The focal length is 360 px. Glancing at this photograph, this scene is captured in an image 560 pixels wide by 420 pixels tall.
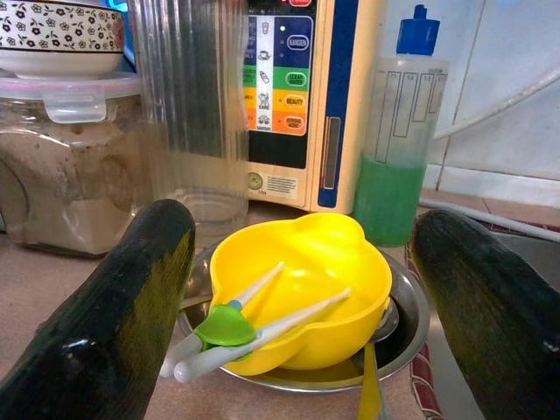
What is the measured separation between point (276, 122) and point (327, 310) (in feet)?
0.608

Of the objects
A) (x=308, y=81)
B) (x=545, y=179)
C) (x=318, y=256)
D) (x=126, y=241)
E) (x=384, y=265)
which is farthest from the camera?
(x=545, y=179)

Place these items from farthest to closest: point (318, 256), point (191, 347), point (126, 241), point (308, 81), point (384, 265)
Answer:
point (308, 81) → point (318, 256) → point (384, 265) → point (191, 347) → point (126, 241)

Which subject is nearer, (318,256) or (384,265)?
(384,265)

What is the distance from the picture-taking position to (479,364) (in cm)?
7.2

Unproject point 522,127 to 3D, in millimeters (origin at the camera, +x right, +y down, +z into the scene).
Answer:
(299, -101, 435)

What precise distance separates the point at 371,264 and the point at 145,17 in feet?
0.781

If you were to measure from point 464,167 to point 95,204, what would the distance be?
17.37 inches

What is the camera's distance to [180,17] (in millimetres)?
257

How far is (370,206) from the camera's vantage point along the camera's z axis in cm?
33.8

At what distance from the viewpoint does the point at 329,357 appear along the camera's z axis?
0.183 metres

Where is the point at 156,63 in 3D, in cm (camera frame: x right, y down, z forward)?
(-9.8, -11.3, 27.1)

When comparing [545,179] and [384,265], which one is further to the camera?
[545,179]

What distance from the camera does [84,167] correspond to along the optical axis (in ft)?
0.860

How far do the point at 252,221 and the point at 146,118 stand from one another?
14.4cm

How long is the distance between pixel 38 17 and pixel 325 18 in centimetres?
20.4

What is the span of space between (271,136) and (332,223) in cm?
12.1

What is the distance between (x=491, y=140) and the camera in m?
0.451

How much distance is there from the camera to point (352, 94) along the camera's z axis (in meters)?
0.304

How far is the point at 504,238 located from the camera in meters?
0.409

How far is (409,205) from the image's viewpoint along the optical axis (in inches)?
13.16

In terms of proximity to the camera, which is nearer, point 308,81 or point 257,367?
point 257,367

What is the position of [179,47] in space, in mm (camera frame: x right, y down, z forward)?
(-78, -123, 267)
